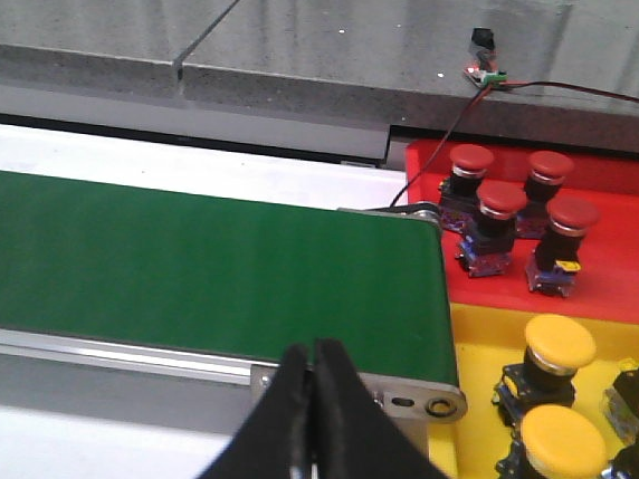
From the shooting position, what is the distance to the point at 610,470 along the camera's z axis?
30.8cm

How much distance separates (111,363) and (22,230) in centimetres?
12.7

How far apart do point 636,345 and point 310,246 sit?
9.47 inches

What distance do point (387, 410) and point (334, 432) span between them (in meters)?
0.228

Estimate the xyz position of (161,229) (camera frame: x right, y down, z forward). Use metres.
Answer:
(-0.108, -0.007, 0.375)

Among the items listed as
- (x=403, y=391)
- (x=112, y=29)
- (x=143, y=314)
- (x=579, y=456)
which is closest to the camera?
(x=579, y=456)

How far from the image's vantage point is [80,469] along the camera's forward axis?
1.017 feet

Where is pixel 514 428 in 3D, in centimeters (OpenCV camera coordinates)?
(12.0, 11.6, 34.5)

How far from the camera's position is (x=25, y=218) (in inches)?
14.69

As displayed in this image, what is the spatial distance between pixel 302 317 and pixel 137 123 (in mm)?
393

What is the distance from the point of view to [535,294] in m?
0.450

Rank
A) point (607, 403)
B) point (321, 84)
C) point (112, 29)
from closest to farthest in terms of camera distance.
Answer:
point (607, 403)
point (321, 84)
point (112, 29)

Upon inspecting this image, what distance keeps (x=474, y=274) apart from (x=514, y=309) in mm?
69

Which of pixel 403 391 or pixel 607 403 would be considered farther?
pixel 607 403

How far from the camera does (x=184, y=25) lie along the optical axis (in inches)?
25.29

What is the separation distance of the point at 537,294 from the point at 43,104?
547mm

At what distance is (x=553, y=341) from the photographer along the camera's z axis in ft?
1.013

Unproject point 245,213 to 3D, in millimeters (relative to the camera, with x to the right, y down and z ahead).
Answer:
(-54, -19, 395)

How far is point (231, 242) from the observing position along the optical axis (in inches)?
14.51

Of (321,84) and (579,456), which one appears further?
(321,84)

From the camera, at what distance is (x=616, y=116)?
1.746 ft

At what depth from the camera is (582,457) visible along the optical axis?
0.252 metres

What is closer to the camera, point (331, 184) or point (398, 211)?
point (398, 211)
